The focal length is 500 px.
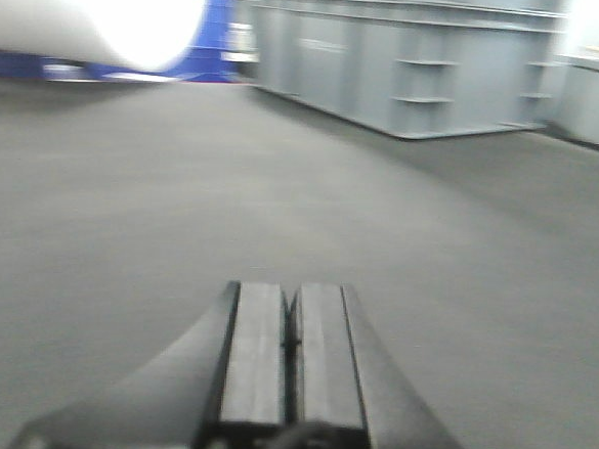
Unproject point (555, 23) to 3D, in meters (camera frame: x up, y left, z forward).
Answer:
(0.284, -0.358, 0.723)

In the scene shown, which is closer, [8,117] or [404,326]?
[404,326]

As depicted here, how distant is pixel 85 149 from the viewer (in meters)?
0.677

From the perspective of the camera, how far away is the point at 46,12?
0.807 m

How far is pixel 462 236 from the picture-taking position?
0.528m

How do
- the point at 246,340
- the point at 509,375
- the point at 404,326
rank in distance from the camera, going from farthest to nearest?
1. the point at 404,326
2. the point at 509,375
3. the point at 246,340

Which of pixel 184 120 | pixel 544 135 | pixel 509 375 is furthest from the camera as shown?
pixel 544 135

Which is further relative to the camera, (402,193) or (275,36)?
(275,36)

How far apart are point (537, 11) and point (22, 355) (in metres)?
0.882

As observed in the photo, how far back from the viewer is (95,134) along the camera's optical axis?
74.4cm

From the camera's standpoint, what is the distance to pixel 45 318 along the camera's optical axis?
33.1 cm

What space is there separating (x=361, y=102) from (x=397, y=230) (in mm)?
456

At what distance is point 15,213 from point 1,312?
6.85 inches

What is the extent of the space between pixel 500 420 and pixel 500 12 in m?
0.755

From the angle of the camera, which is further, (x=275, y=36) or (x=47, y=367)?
(x=275, y=36)

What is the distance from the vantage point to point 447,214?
585 millimetres

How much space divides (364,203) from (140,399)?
0.534 meters

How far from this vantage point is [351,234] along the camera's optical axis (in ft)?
1.659

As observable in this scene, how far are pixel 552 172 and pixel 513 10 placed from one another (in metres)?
0.287

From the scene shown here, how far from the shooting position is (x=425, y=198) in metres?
0.627

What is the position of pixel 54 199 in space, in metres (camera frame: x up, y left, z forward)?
(0.025, 0.251, 0.513)

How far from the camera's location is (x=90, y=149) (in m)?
0.679

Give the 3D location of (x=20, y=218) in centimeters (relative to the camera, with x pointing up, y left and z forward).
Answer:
(0.6, 26.0, 46.6)
